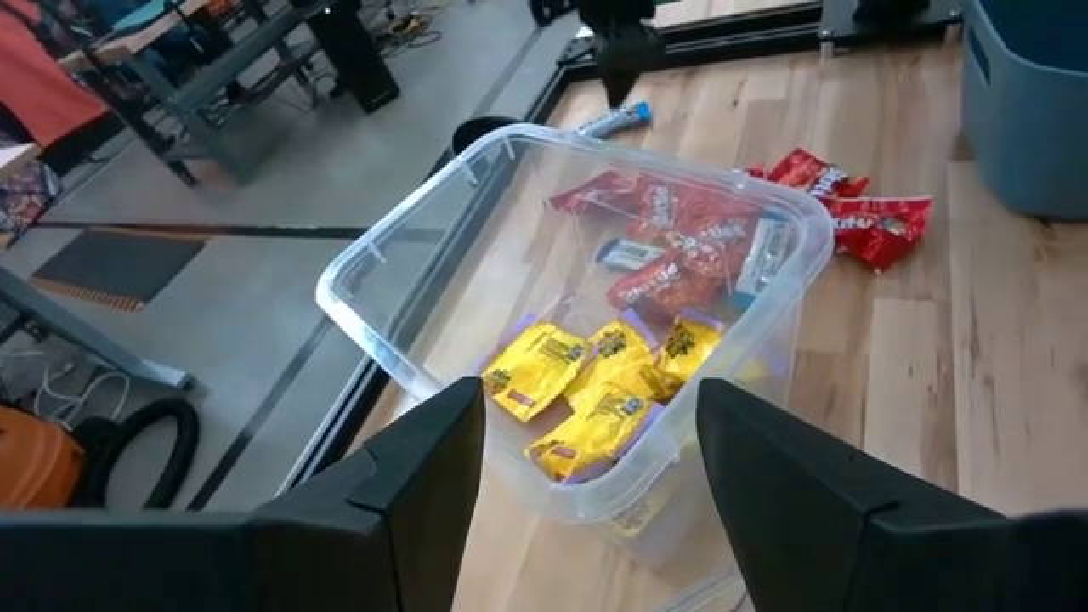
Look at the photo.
If the red packet @ (878, 221) got shoved away from the yellow packet @ (534, 366), would it move to the right from the camera's view? yes
Suppose the yellow packet @ (534, 366) is pushed on its right side, camera view. Does it slide toward the red packet @ (878, 221)? no
